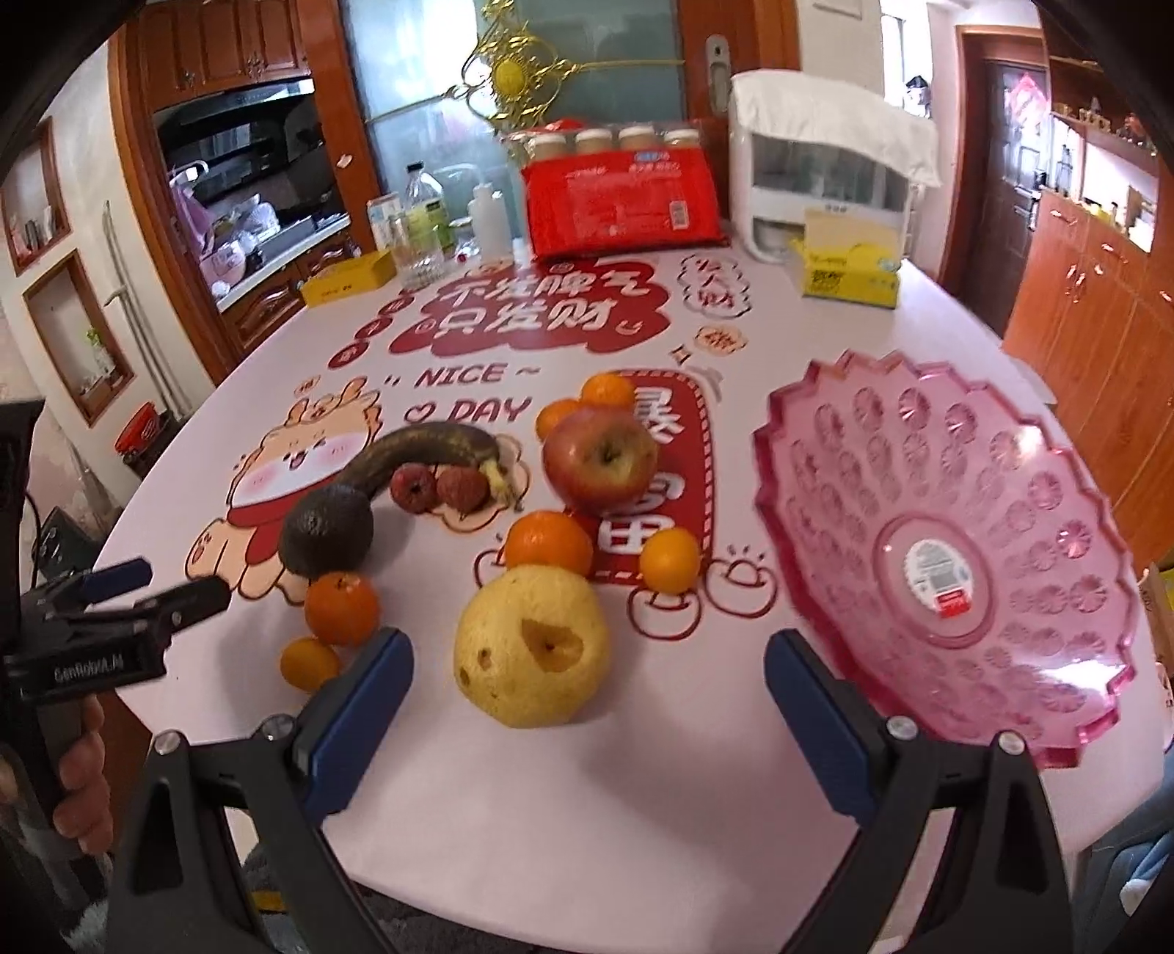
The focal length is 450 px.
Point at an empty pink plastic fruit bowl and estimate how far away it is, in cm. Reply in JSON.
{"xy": [947, 544], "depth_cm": 22.2}
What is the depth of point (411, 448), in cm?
30.2
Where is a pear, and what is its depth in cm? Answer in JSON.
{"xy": [533, 646], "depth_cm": 17.1}
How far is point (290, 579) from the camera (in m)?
0.266
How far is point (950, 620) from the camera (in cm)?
19.0
